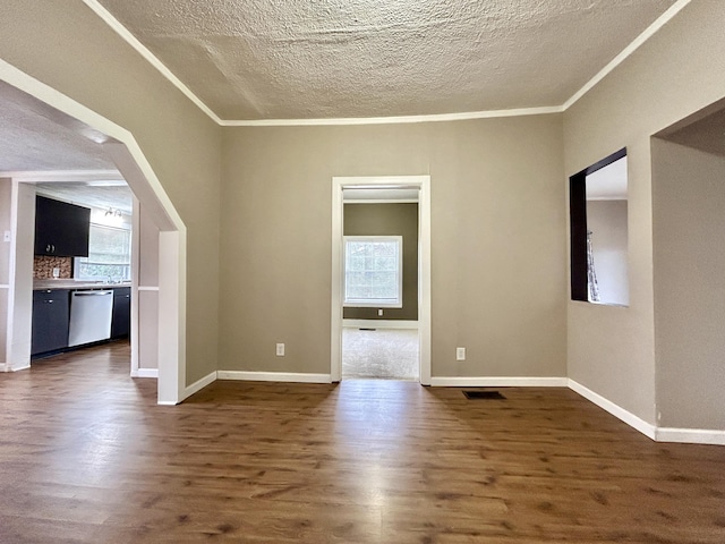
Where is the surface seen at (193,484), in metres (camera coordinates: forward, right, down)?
(1.65, -0.83, 1.04)

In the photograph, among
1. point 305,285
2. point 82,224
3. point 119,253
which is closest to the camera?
point 305,285

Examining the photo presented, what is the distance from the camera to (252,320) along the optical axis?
11.0 feet

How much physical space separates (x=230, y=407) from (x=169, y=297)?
3.30ft

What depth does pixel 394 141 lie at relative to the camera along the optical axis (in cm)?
327

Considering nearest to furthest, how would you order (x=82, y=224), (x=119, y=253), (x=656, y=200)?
(x=656, y=200) < (x=82, y=224) < (x=119, y=253)

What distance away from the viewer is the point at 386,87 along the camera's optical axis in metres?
2.73

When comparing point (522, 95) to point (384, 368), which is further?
point (384, 368)

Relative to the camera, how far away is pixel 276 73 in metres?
2.54

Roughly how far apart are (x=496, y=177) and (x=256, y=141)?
2381mm

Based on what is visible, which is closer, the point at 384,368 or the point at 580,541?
the point at 580,541

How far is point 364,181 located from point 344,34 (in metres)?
1.31

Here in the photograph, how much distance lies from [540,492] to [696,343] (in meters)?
1.42

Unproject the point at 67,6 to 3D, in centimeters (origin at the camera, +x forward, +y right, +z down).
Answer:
(173, -152, -137)

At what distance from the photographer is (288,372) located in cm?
331

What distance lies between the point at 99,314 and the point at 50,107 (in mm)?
4724

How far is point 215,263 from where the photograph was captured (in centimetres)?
333

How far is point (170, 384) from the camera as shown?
8.92 ft

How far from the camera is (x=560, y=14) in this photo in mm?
1962

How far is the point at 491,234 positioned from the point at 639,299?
4.17ft

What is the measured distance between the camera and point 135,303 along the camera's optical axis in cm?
364

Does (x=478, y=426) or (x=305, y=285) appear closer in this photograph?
(x=478, y=426)

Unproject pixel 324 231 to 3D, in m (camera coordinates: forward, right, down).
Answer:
(3.32, -0.37, -0.40)
